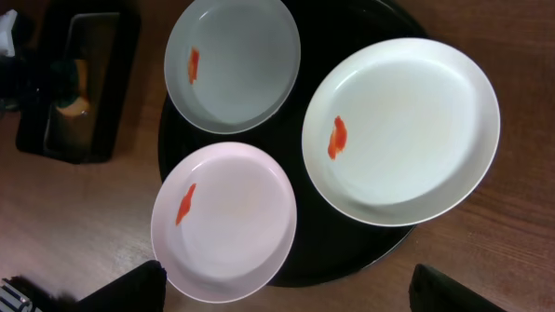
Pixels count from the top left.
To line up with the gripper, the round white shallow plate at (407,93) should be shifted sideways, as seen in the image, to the left.
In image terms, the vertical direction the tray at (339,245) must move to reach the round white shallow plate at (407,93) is up.
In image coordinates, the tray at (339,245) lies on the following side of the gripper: right.
